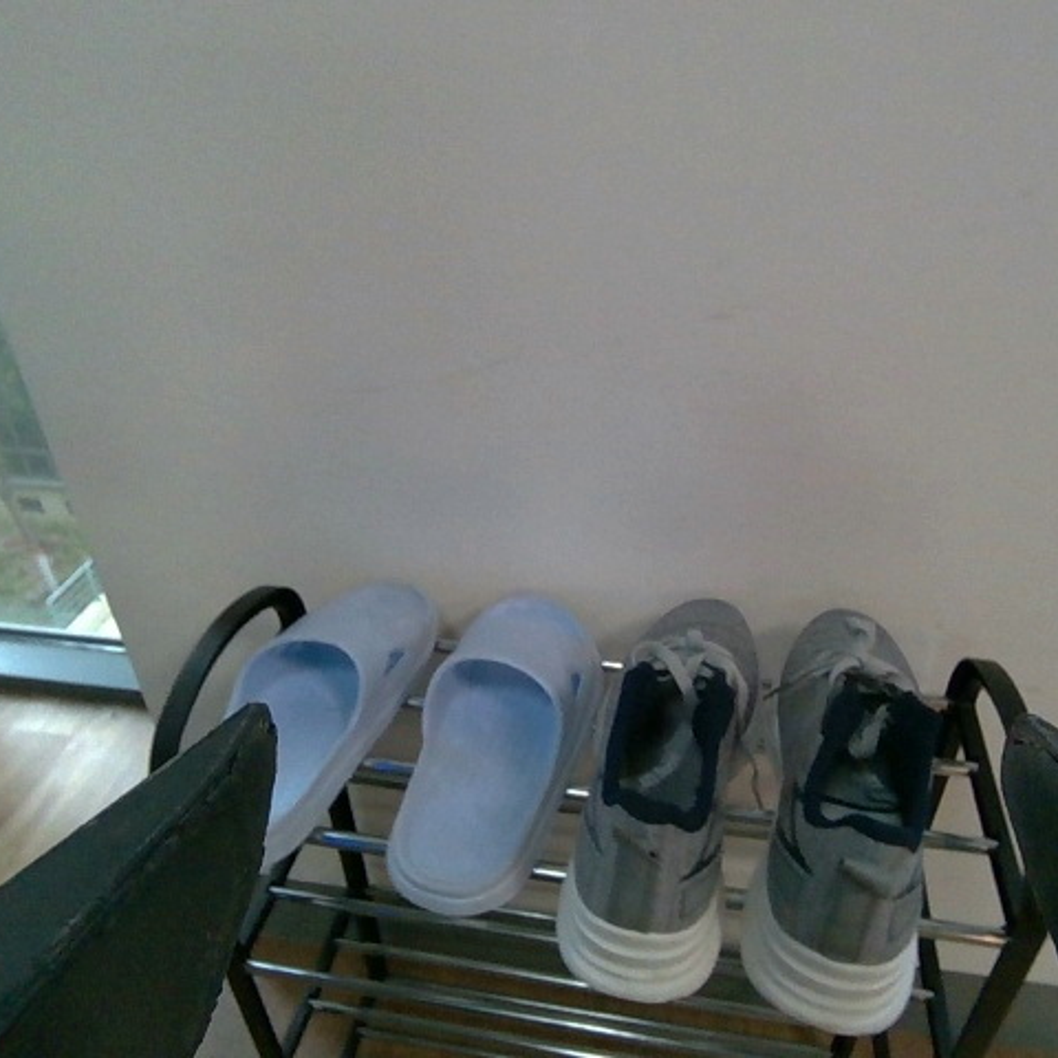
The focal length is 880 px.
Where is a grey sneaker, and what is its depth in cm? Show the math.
Position in the image: (836, 893)
Edge pixels: (777, 815), (922, 830)
Span in pixels = √((922 − 777)² + (830 − 815)²) = 146 px
Real span ≈ 6.2 cm
Depth = focal length × real span / span in pixels = 880 × 6.2 / 146 = 37.4 cm
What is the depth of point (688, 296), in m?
0.501
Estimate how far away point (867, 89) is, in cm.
43.6
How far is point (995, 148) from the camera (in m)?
0.441
